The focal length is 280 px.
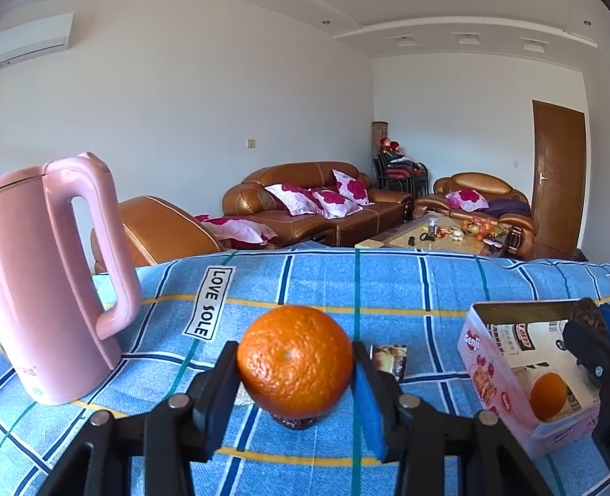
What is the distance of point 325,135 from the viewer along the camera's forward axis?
3.357 m

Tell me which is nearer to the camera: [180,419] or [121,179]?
[180,419]

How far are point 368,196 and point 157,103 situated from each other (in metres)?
2.471

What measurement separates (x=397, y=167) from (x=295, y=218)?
7.561 ft

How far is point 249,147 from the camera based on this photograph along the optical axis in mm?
2568

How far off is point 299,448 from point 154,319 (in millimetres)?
219

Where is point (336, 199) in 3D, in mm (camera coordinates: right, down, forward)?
(291, -453, 2540)

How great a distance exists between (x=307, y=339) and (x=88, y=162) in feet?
0.698

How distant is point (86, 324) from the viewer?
0.191 m

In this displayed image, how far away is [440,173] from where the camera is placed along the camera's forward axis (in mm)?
3732

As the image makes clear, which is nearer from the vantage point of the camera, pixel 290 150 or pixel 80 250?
pixel 80 250

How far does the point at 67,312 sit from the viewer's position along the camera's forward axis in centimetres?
17.1

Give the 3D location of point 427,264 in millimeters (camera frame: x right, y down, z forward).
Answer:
(144, 16, 301)

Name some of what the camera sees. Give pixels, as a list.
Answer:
- pink kettle (37, 281)

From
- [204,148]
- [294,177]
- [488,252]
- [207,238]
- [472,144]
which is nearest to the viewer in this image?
[207,238]

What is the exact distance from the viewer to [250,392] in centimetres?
9.1

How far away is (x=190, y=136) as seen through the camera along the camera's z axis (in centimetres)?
209.1

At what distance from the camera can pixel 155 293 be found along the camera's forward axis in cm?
30.4
